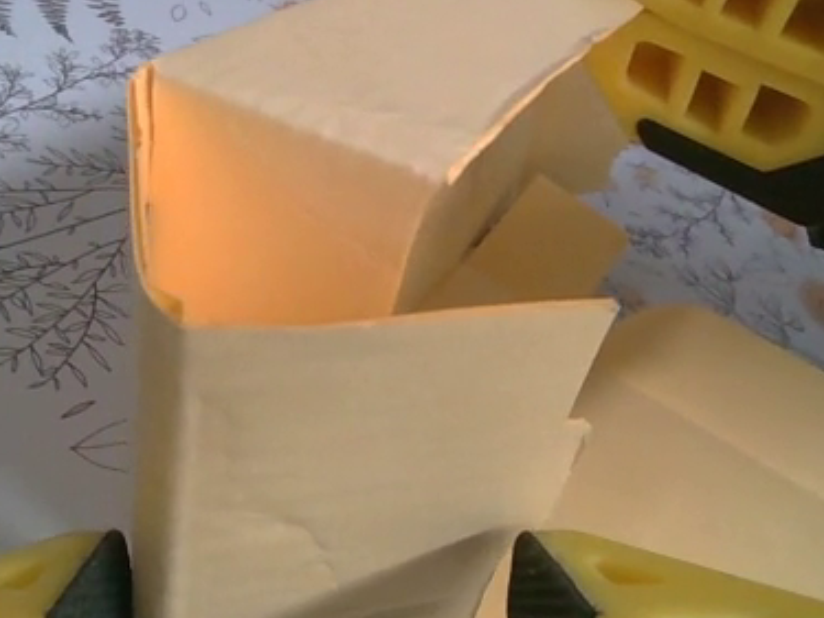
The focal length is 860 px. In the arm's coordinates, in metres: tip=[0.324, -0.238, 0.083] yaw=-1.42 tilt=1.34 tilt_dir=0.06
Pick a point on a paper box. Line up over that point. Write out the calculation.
Paper box: at (346, 385)
Spot straight below the gripper: (325, 569)
Gap right in the image: about -0.008 m (measured in the arm's xy plane; from this camera angle, the point appears right of the landing spot)
Gap up in the image: about 0.000 m
Image right, in the arm's axes = (cos(yaw), sin(yaw)) = (cos(-1.42), sin(-1.42)) = (0.150, -0.989)
Image up, in the arm's axes = (-sin(yaw), cos(yaw)) = (0.989, 0.150)
Move = gap right * image right + gap up * image up = -0.008 * (0.150, -0.989) + 0.000 * (0.989, 0.150) = (-0.001, 0.008) m
New position = tip + move = (0.324, -0.238) + (-0.001, 0.008) = (0.323, -0.230) m
Length of the move = sqrt((-0.001)^2 + 0.008^2) = 0.008 m
Lined up before the move (within 0.02 m)? 0.008 < 0.02, so yes
